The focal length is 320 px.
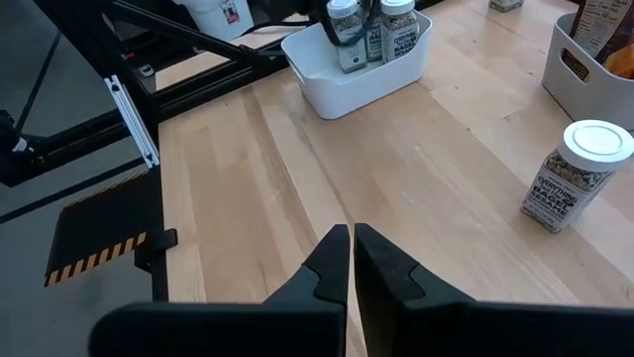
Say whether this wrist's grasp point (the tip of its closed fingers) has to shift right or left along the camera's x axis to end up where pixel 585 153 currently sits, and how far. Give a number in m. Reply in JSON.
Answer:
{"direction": "right", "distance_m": 0.193}

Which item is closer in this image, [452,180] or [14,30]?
[452,180]

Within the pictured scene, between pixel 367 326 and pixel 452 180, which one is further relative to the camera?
pixel 452 180

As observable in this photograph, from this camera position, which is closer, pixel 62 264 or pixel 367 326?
pixel 367 326

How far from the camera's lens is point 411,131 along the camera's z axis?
0.43 meters

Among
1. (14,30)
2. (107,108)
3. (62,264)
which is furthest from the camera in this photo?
(14,30)

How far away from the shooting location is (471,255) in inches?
12.56

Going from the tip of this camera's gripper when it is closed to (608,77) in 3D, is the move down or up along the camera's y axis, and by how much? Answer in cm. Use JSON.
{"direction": "up", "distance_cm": 12.0}

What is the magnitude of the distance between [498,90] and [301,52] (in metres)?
0.30

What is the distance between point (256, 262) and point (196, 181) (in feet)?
0.57

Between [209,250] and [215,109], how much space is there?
0.28 meters

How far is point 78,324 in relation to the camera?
4.233ft

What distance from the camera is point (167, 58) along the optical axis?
2498 millimetres

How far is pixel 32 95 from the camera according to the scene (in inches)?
100.33

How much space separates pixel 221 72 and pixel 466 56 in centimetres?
42.4

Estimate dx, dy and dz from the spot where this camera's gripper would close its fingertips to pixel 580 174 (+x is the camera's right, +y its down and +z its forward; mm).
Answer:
(197, -23, 143)

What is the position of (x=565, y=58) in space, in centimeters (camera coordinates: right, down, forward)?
(29.3, -14.5, 37.7)

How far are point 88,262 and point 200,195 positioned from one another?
1.39 metres

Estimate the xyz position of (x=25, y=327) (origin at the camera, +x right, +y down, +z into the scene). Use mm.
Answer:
(-1241, 622, 1342)

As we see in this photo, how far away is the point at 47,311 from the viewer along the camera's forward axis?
4.482 feet

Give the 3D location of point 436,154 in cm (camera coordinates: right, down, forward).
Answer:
(14.8, -3.3, 40.2)

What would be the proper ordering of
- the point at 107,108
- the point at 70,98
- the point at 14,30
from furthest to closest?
the point at 14,30
the point at 70,98
the point at 107,108

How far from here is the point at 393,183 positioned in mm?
390

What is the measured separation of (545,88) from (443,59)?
0.15 metres

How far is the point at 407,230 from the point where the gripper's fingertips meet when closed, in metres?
0.26

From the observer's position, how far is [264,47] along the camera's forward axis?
2.011 ft

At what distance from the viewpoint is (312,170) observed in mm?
432
